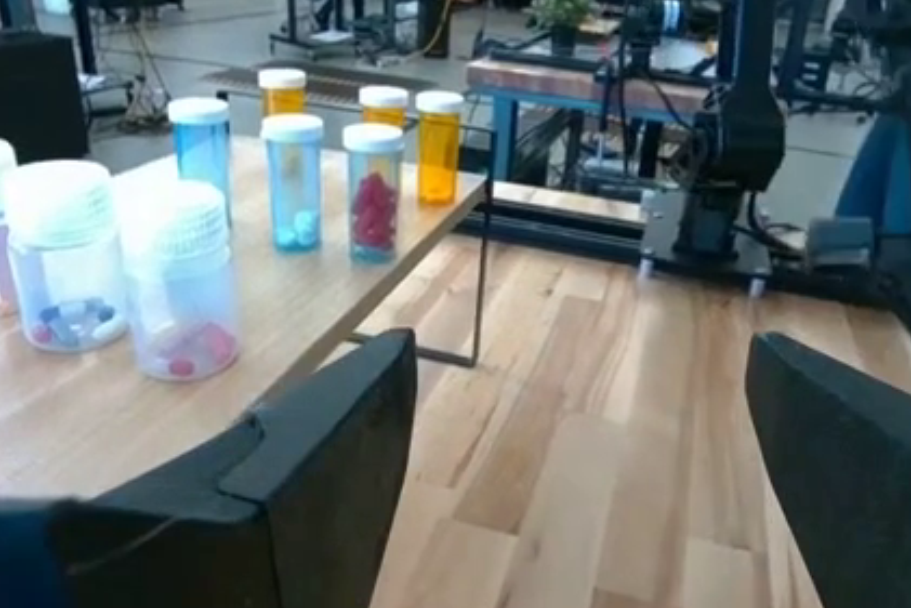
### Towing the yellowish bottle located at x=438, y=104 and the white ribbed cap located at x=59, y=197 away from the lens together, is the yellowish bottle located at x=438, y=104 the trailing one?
No.

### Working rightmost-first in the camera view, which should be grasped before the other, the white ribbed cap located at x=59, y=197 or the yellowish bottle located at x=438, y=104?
The yellowish bottle.

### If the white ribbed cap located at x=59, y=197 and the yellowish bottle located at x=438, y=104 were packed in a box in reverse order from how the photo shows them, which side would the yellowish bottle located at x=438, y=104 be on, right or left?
Left.

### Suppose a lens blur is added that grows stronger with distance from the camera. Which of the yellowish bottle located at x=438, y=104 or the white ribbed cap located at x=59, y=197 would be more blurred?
The yellowish bottle.

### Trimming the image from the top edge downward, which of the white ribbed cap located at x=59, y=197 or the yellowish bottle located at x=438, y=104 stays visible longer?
The white ribbed cap.

